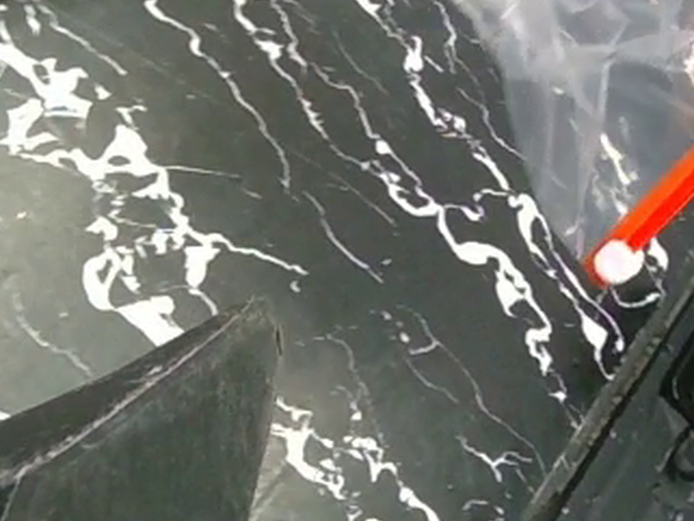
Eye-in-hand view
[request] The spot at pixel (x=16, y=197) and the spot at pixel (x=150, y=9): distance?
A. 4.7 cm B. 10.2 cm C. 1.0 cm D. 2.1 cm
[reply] B
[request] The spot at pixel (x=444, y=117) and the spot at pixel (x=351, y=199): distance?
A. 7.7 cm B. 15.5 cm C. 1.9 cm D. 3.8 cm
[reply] A
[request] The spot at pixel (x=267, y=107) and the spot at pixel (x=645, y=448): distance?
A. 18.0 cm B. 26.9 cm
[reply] B
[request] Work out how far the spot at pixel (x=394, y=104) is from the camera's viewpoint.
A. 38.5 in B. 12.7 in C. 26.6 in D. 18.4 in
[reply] D
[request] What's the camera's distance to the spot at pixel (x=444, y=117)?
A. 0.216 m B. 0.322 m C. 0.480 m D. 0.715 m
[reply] C
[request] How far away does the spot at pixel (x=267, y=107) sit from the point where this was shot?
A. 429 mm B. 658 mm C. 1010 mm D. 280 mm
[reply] A
